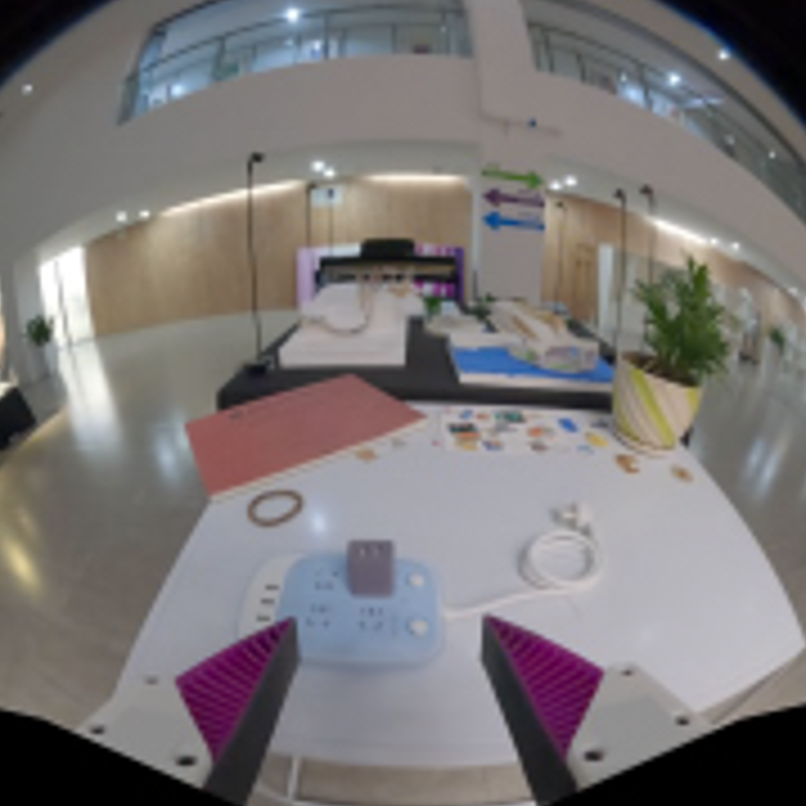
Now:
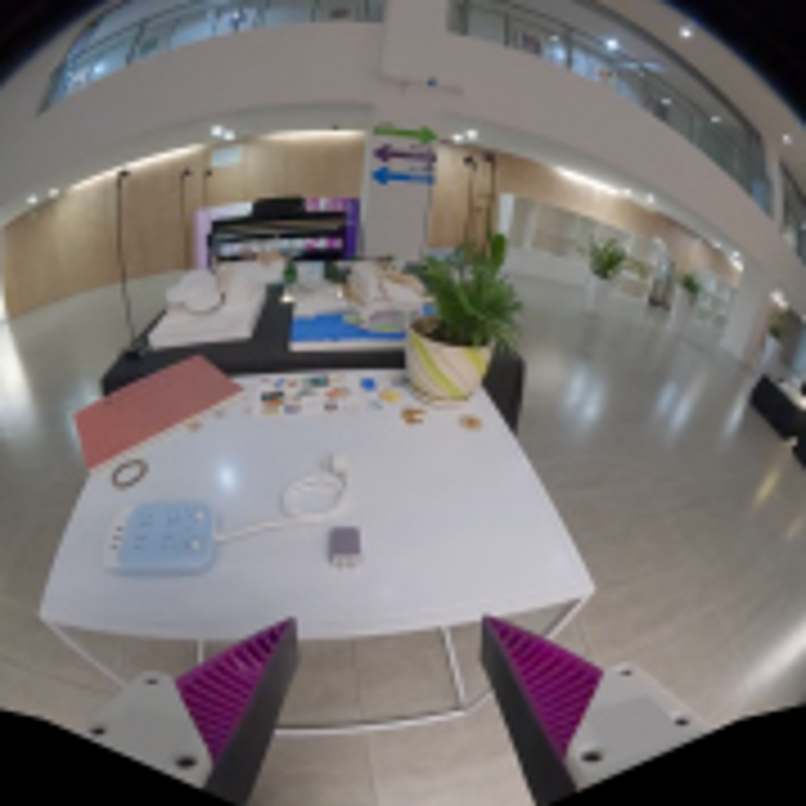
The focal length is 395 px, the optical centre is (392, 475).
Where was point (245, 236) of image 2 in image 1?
[354, 276]
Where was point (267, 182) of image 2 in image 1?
[371, 225]
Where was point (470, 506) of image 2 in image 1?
[715, 569]
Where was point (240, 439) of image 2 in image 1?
[436, 476]
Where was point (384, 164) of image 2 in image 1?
[495, 208]
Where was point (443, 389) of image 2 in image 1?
[658, 434]
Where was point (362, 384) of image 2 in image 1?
[561, 425]
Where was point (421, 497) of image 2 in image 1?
[671, 560]
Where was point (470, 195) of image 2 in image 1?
[571, 247]
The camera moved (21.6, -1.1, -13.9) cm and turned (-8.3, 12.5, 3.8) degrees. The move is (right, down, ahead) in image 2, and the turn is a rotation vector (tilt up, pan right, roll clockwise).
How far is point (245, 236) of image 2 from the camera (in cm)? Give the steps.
In image 1: (354, 276)
Lens distortion: too large to triangulate
Estimated depth ≈ 307.8 cm
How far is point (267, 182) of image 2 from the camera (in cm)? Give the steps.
In image 1: (371, 225)
Lens distortion: too large to triangulate
Estimated depth ≈ 401.2 cm
